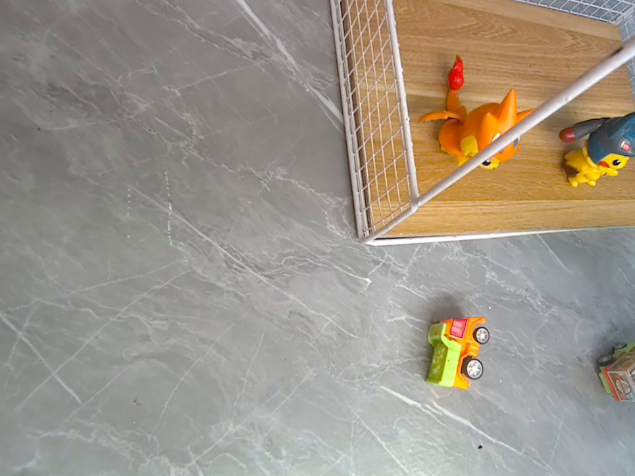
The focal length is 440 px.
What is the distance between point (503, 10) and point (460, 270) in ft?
0.710

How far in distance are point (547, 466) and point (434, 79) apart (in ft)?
0.952

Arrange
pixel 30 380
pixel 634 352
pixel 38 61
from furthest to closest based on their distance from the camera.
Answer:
pixel 634 352, pixel 38 61, pixel 30 380

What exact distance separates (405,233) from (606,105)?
0.819 ft

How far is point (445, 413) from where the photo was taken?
0.957 ft

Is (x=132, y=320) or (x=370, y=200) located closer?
(x=132, y=320)

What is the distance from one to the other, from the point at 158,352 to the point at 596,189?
1.166 feet

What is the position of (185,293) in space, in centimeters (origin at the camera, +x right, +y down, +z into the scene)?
(-7.2, 3.1, 27.2)

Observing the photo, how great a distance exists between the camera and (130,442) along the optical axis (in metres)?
0.250

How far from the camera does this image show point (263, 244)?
288 millimetres

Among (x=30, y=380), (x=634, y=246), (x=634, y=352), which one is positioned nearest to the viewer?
(x=30, y=380)

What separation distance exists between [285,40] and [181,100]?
0.267ft

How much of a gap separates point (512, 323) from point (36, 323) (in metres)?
0.297

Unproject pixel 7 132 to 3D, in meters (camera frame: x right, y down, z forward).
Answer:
(-0.155, -0.049, 0.270)

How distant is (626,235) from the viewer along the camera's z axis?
0.369m

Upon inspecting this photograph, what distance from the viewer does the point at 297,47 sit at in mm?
322

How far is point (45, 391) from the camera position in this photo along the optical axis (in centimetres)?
24.7

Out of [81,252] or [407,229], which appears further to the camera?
[407,229]

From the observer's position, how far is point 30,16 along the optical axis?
0.285 metres

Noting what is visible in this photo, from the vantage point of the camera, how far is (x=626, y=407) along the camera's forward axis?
0.329 meters

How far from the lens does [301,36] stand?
1.067ft

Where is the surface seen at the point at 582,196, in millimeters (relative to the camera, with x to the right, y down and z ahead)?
(227, -34, 346)

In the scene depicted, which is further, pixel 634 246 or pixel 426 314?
pixel 634 246
